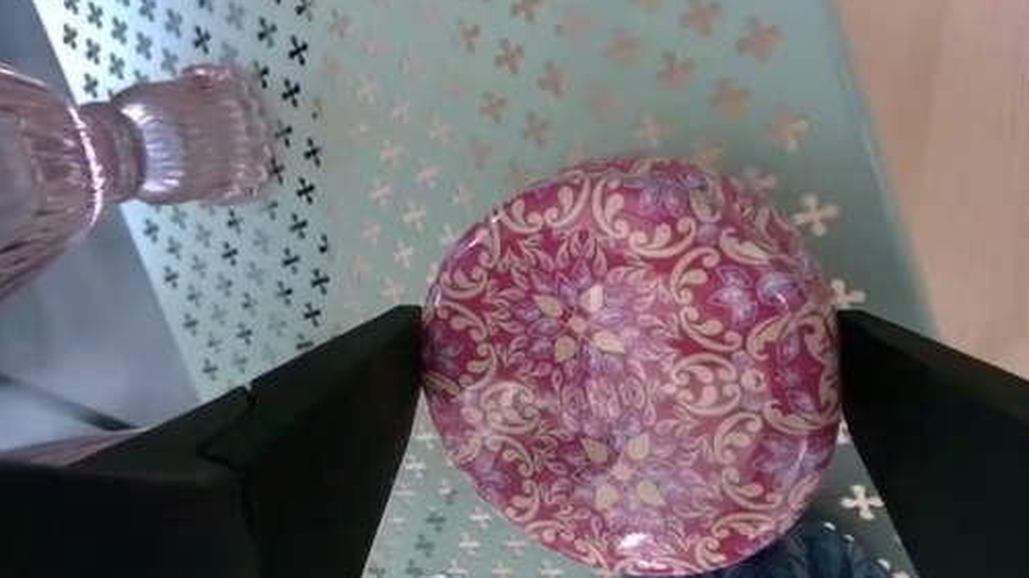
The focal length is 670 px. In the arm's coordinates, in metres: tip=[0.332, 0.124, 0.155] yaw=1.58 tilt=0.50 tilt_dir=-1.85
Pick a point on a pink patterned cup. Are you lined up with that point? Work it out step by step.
Pink patterned cup: at (632, 356)
Going straight down, the gripper lands at: (625, 336)
Error right in the image ≈ 0.005 m
Error up in the image ≈ 0.002 m
Image right, in the arm's axes = (cos(yaw), sin(yaw)) = (cos(1.58), sin(1.58)) = (-0.009, 1.000)
Image up, in the arm's axes = (-sin(yaw), cos(yaw)) = (-1.000, -0.009)
Move = error right * image right + error up * image up = 0.005 * (-0.009, 1.000) + 0.002 * (-1.000, -0.009) = (-0.002, 0.005) m
Target = tip + move = (0.332, 0.124) + (-0.002, 0.005) = (0.330, 0.129) m
Length of the move = sqrt((-0.002)^2 + 0.005^2) = 0.005 m
Lined up (within 0.02 m)? 0.005 < 0.02, so yes
